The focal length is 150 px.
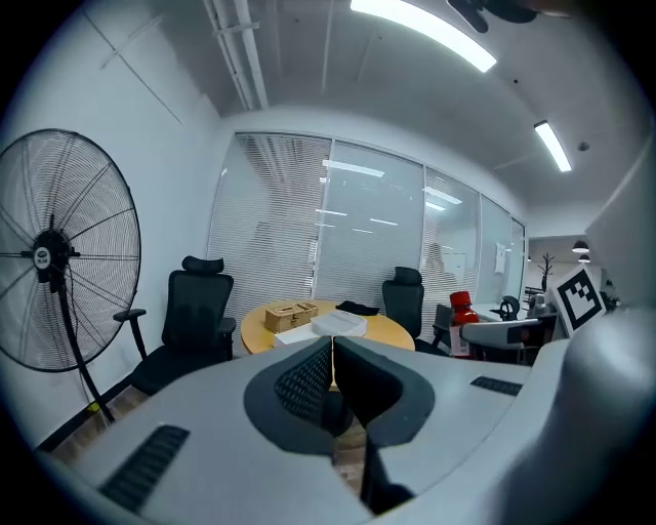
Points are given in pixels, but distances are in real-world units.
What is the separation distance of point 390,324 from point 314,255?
81.5 centimetres

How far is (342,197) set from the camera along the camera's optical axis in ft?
4.43

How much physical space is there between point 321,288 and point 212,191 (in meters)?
1.37

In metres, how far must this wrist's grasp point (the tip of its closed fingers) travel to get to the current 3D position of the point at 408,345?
0.78

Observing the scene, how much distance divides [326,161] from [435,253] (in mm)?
1461

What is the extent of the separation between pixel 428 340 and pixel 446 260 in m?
0.95

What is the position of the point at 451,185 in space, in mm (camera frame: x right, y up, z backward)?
(1489, 941, -1485)

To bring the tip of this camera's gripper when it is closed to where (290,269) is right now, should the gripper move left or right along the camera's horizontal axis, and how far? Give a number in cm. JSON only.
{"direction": "left", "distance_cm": 34.5}

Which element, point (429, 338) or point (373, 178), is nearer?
point (373, 178)

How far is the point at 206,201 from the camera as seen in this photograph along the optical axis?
116.5cm

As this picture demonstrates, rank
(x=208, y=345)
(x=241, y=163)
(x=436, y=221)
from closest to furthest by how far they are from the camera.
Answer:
(x=208, y=345) → (x=241, y=163) → (x=436, y=221)

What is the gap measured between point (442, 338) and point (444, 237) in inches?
42.10

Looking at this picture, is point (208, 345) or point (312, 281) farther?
point (312, 281)

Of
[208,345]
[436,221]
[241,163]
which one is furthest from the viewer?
[436,221]

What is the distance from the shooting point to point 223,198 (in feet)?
4.04

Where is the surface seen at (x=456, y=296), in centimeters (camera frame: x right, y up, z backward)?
(18.1, -4.9, -18.2)

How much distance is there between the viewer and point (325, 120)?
4.202 feet

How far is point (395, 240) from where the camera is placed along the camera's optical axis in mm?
1420

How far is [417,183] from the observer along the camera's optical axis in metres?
1.43

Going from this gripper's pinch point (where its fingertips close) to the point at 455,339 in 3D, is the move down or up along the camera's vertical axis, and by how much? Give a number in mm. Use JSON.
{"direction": "down", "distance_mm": 55}

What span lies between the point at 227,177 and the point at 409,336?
1.95 meters

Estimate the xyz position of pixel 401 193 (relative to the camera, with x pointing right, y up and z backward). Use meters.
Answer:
(0.729, 0.698, -1.411)

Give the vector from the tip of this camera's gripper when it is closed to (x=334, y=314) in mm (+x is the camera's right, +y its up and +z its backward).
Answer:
(22, -231, -710)

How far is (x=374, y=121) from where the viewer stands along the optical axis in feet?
4.41

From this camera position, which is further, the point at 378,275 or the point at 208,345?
the point at 378,275

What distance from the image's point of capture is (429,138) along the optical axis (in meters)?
1.43

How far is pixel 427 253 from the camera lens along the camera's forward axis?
1.47m
